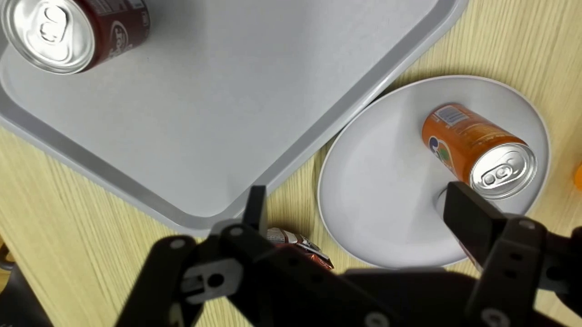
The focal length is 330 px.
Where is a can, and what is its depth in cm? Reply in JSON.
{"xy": [488, 157], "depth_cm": 26.5}
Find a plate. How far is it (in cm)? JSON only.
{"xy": [384, 178], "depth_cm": 39.2}
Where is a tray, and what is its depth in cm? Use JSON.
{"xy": [193, 121], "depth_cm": 35.1}
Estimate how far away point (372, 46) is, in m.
0.320
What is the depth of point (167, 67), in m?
0.324
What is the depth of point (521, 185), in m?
0.278
